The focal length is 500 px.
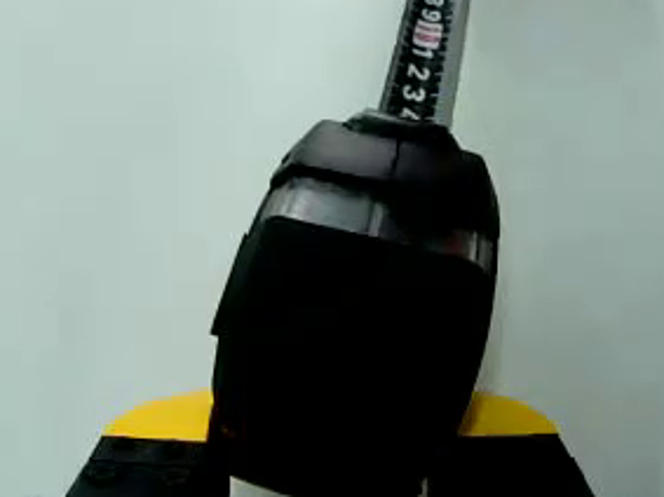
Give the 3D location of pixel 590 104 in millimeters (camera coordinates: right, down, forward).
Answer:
(110, -58, 185)

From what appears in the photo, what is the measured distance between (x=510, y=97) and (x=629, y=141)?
0.187ft

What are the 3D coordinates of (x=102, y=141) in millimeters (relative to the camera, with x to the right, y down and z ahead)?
(-95, -41, 185)

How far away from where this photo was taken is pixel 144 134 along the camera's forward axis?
18.6 centimetres

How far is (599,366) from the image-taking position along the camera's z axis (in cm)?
15.7

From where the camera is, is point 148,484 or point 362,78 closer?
point 148,484

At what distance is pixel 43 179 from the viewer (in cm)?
18.0

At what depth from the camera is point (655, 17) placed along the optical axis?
0.201 meters

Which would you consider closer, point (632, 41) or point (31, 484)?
point (31, 484)

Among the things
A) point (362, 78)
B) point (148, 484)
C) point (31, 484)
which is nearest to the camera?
point (148, 484)

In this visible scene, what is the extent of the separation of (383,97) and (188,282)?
9.6 centimetres

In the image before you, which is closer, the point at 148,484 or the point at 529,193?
the point at 148,484

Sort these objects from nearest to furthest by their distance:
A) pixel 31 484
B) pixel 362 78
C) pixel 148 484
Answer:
pixel 148 484, pixel 31 484, pixel 362 78

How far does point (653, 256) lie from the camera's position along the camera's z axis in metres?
0.167

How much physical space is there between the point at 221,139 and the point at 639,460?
20.0 cm

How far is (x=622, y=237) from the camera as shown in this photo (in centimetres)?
17.0

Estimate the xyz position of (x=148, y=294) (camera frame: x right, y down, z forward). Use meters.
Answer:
(-0.064, 0.018, 0.167)

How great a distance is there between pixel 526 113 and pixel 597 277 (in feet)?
0.234

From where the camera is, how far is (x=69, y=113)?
0.189m

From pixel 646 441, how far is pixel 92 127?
9.86 inches

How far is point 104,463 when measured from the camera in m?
0.082

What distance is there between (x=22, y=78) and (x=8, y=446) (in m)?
0.165

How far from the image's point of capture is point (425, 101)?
174mm
